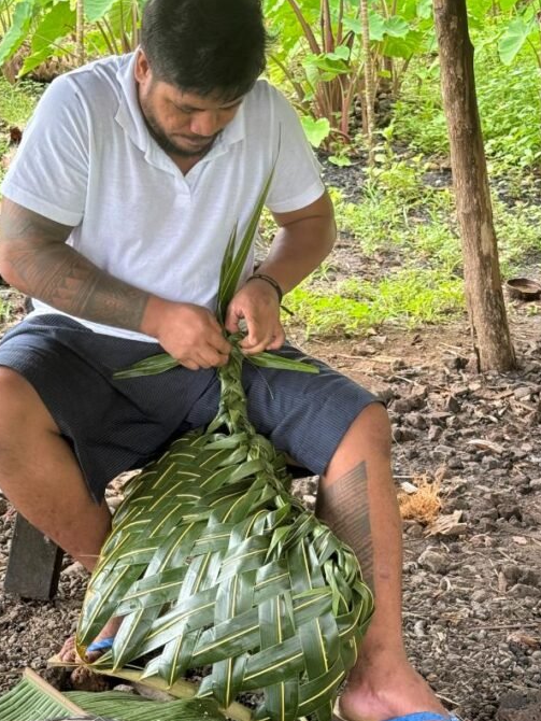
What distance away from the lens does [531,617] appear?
260 centimetres

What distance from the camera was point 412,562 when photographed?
9.34 ft

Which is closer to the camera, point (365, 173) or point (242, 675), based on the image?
point (242, 675)

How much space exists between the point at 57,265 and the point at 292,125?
0.62 metres

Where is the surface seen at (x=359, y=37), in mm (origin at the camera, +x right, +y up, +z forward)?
(515, 1868, 6705)

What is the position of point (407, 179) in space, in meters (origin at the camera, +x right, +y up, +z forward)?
(0.71, 0.94, 6.00)

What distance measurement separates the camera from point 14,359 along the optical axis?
229 cm

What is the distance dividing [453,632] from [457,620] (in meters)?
0.05

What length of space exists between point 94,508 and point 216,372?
0.38m

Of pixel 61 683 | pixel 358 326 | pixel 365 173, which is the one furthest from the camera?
pixel 365 173

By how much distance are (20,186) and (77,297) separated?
25cm

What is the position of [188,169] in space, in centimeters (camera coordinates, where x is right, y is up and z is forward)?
(-17, 40, 242)

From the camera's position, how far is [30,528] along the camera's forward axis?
2.56m

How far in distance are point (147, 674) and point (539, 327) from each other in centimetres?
290

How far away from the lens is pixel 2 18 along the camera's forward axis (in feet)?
26.5

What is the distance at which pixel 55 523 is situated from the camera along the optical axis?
93.0 inches

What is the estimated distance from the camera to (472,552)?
9.50ft

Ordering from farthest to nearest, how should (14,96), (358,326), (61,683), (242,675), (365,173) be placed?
(14,96)
(365,173)
(358,326)
(61,683)
(242,675)

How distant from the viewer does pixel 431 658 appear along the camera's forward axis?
2.46 m

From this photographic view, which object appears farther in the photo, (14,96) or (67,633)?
(14,96)

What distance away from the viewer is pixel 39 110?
2313 mm

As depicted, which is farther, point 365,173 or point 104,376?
point 365,173

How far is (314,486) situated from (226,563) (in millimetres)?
1322
